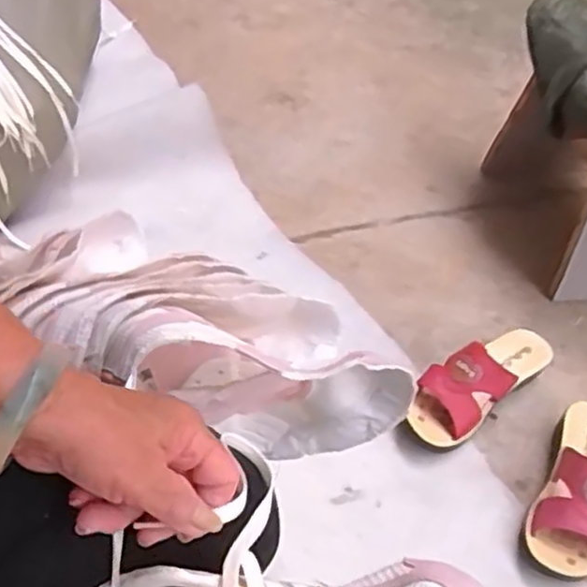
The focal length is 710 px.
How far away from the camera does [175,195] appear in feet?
3.676

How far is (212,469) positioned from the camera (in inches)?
13.29

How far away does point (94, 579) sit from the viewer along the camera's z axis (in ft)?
1.168

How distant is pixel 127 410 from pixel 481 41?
1369 mm

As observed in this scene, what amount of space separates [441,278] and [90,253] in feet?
1.796

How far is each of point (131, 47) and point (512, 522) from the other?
1.079 m

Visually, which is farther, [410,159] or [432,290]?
[410,159]

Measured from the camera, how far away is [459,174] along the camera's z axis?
1.216 m

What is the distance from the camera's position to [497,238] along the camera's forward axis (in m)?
1.133

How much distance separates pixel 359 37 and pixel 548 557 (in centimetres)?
109.8

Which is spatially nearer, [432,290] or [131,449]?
[131,449]

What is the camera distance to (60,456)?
0.292 m

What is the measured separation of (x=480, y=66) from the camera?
58.00 inches

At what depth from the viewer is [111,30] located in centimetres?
142.1

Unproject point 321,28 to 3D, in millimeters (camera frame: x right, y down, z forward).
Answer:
(39, -495, 1532)

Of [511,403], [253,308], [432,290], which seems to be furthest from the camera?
[432,290]

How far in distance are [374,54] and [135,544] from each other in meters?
1.299

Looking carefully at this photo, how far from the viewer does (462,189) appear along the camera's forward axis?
120.5 cm

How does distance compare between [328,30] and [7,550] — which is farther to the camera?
[328,30]

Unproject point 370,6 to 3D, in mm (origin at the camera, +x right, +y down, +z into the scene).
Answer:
(136, -552, 1600)

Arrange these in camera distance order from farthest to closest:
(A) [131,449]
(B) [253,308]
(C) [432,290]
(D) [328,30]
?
(D) [328,30] → (C) [432,290] → (B) [253,308] → (A) [131,449]

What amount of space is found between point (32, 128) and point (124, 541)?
74.0cm

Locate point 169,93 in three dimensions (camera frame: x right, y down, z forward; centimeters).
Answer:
(-21.7, -32.6, 126.6)
